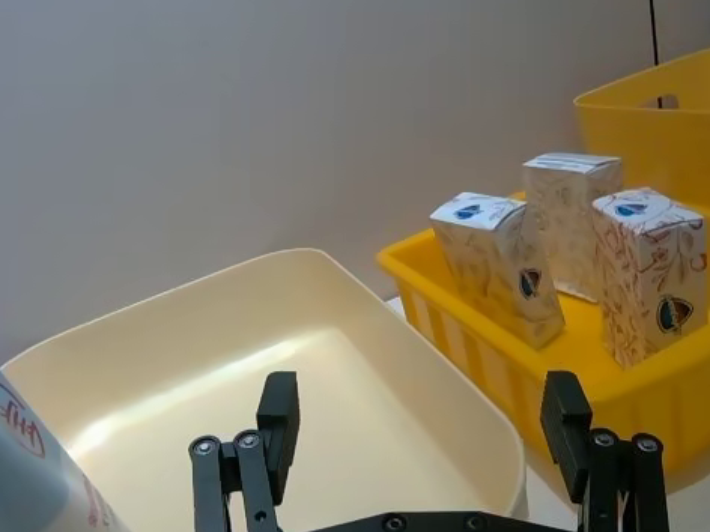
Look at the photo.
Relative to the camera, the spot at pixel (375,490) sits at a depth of 0.32 metres.
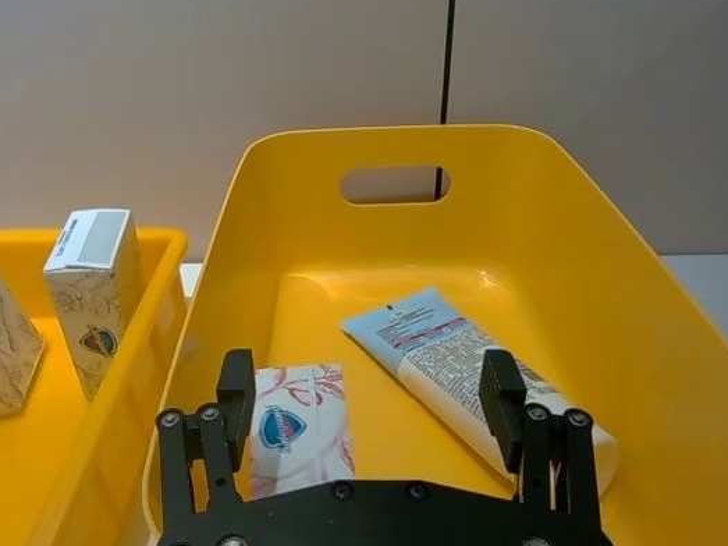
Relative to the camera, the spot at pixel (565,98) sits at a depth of 0.38 metres.
